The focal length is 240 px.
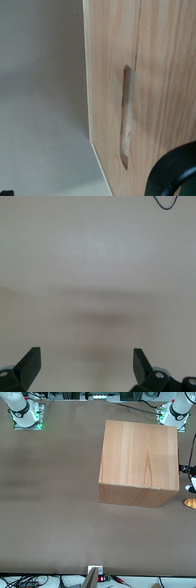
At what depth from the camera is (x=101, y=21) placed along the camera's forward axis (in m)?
0.257

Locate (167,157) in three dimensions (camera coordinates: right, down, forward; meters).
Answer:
(0.032, 0.027, 0.107)

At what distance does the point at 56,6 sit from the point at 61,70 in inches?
3.53

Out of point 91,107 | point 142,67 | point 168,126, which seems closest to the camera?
point 168,126

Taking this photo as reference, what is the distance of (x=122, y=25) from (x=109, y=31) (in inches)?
1.39

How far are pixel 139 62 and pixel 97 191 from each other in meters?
0.434

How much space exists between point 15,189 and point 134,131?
1.124 feet

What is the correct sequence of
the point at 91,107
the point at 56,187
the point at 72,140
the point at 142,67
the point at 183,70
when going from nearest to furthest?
the point at 183,70 → the point at 142,67 → the point at 91,107 → the point at 72,140 → the point at 56,187

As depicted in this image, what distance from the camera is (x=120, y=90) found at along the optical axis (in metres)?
0.239

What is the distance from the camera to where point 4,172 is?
426 millimetres

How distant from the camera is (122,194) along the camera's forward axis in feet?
0.941

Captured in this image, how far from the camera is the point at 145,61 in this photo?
172 mm

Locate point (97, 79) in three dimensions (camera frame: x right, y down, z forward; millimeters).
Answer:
(0, -25, 317)

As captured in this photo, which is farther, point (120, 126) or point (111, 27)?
point (120, 126)

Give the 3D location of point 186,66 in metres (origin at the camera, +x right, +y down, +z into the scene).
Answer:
(0.047, -0.017, 0.126)

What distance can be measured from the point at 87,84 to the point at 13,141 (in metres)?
0.158

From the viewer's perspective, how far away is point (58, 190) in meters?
0.499

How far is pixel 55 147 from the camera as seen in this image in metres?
0.429

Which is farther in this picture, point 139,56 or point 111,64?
point 111,64

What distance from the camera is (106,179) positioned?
0.359 meters

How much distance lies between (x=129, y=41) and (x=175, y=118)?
7.9 cm

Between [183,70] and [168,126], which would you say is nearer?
[183,70]

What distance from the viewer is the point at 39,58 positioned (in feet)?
1.092
